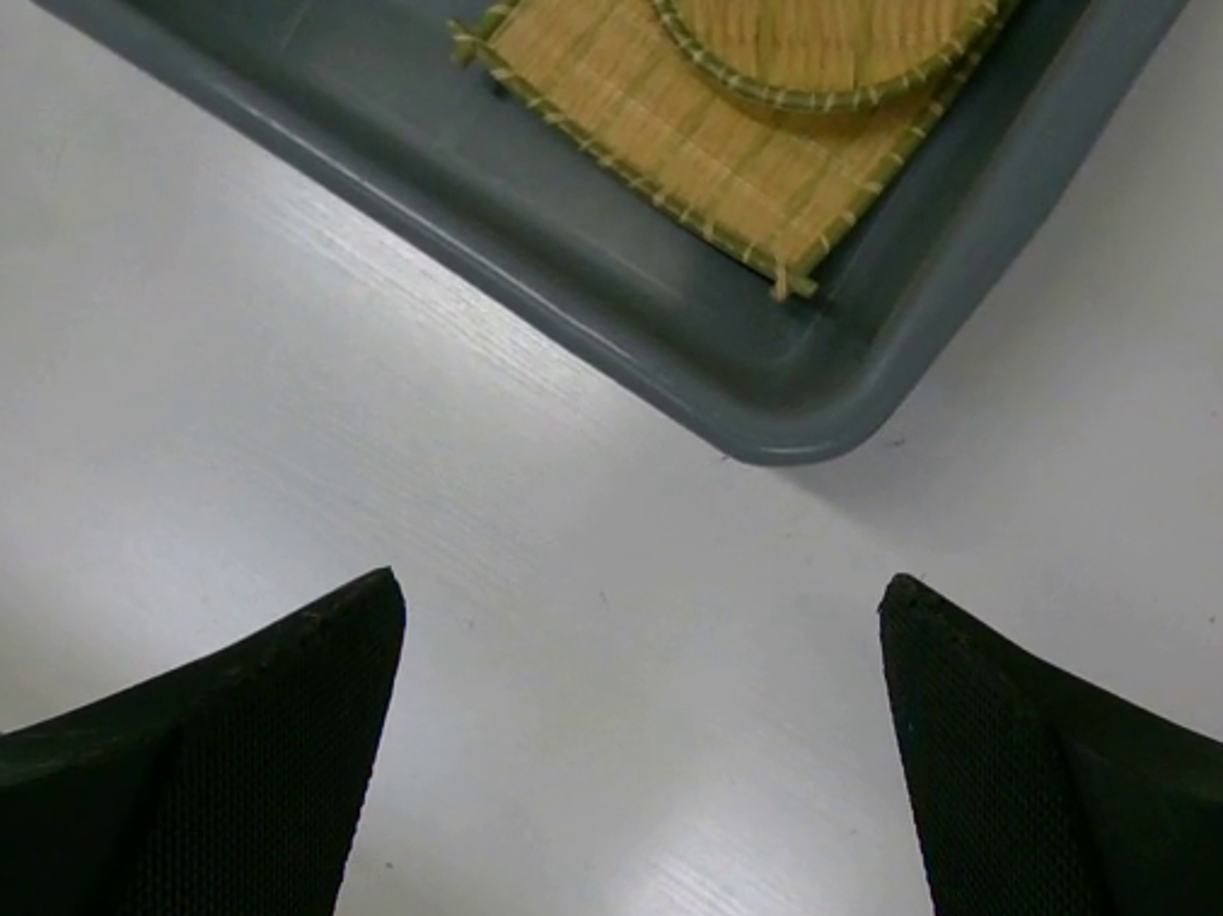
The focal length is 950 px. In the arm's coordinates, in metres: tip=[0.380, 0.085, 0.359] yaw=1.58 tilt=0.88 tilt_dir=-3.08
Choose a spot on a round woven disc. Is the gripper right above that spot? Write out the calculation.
Round woven disc: pixel (818, 3)
Going straight down, the gripper lands at: (711, 509)
Offset right in the image ≈ 0.052 m
Offset up in the image ≈ 0.240 m
Image right, in the arm's axes = (cos(yaw), sin(yaw)) = (cos(1.58), sin(1.58)) = (-0.009, 1.000)
Image up, in the arm's axes = (-sin(yaw), cos(yaw)) = (-1.000, -0.009)
Move = offset right × image right + offset up × image up = 0.052 × (-0.009, 1.000) + 0.240 × (-1.000, -0.009) = (-0.240, 0.050) m
Goal = tip + move = (0.380, 0.085) + (-0.240, 0.050) = (0.140, 0.135) m
Length of the move = √((-0.240)² + 0.050²) = 0.245 m
Lined up (within 0.02 m)? 0.245 ≥ 0.02, so no
